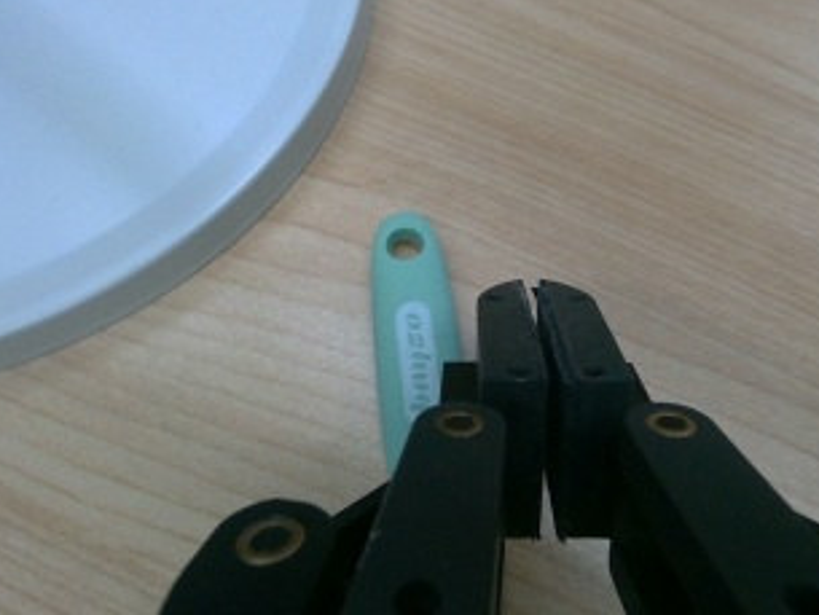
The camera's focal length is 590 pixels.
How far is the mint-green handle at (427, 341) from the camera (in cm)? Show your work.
Actual span ≈ 1.7 cm
Endpoints: (375, 345), (461, 339)
Span in pixels = sqrt((461 - 375)^2 + (345 - 339)^2) = 86 px
Distance from the camera = focal length * actual span / span in pixels = 590 * 1.7 / 86 = 11.7 cm
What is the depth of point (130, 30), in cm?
13.8
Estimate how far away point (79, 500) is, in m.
0.111
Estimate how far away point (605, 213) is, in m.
0.137
